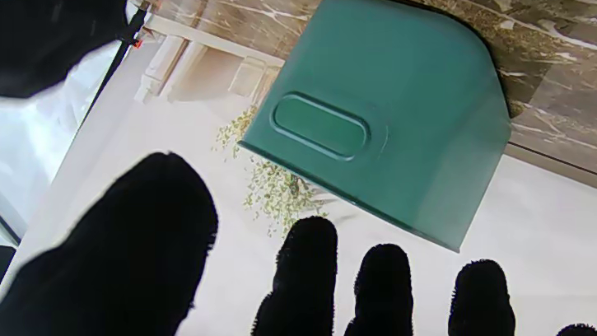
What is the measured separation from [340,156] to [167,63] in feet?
2.971

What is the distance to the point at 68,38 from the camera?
8.05 inches

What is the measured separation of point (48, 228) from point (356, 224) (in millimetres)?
849

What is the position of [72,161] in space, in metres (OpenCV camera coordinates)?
(-0.568, -0.012, 1.210)

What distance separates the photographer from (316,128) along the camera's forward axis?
0.320 meters

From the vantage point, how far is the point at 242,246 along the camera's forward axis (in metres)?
0.822

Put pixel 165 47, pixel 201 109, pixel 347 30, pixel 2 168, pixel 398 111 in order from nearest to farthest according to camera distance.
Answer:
pixel 398 111 → pixel 347 30 → pixel 201 109 → pixel 165 47 → pixel 2 168

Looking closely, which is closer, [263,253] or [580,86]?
[580,86]

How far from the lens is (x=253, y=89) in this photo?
91.8 centimetres

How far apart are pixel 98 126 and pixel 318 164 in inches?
40.33

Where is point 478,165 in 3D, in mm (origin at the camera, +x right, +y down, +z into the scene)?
(165, -2, 401)

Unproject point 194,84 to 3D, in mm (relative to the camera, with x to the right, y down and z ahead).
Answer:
(-220, -177, 1029)

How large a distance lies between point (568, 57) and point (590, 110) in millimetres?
80

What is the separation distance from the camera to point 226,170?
89.5cm

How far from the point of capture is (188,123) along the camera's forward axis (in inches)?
39.42

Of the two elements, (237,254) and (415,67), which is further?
(237,254)

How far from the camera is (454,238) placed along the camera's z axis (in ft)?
1.419

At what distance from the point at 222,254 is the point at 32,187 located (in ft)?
4.221

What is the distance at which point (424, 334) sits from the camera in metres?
0.600

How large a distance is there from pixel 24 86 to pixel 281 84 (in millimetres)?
177

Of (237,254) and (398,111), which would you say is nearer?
(398,111)

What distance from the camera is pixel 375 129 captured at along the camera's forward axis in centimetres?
30.3

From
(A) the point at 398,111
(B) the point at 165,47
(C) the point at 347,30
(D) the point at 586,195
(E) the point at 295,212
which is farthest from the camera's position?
(B) the point at 165,47
